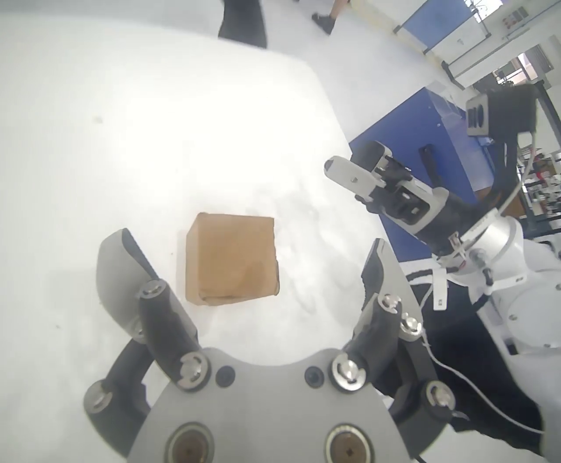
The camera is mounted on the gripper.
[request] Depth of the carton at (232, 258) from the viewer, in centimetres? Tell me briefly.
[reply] Measured from the camera, the carton at (232, 258) is 19 centimetres away.
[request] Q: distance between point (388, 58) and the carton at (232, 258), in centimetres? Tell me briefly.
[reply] Measured point to point, point (388, 58) and the carton at (232, 258) are 411 centimetres apart.
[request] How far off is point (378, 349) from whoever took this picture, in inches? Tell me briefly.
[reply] The distance between the lens and point (378, 349) is 3 inches.
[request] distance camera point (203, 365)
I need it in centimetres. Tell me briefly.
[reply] Point (203, 365) has a depth from the camera of 6 centimetres.
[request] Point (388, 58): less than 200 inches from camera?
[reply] Yes
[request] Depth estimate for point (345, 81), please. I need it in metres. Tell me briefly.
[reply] The z-distance from the camera to point (345, 81) is 2.02 metres.
